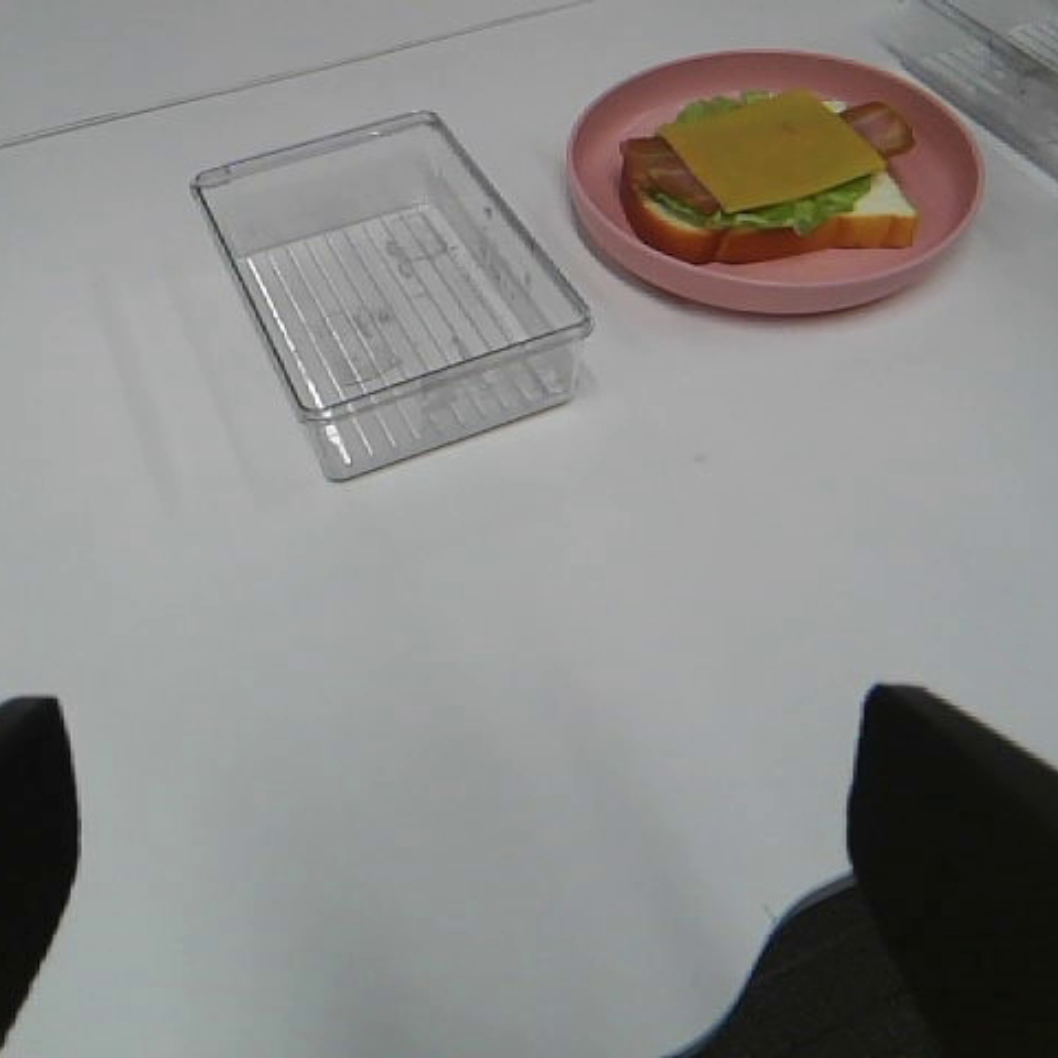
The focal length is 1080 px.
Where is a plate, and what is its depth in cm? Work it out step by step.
Pixel: (942, 170)
Edge pixels: (569, 182), (981, 182)
Apparent span = 981 - 569 = 412 px
Physical span ≈ 20.4 cm
Depth = focal length * physical span / apparent span = 1080 * 20.4 / 412 = 53.5 cm
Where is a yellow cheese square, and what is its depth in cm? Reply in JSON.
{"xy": [781, 148], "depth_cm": 56.2}
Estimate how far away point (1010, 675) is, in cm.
39.7
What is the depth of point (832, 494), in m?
0.457
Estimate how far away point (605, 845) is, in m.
0.363
